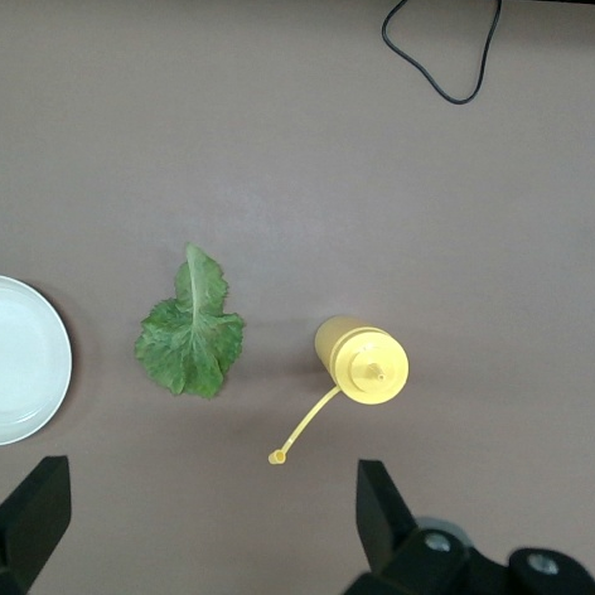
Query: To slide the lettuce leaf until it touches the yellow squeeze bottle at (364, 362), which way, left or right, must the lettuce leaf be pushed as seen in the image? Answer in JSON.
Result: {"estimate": "right"}
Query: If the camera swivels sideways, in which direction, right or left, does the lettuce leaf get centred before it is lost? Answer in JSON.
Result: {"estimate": "left"}
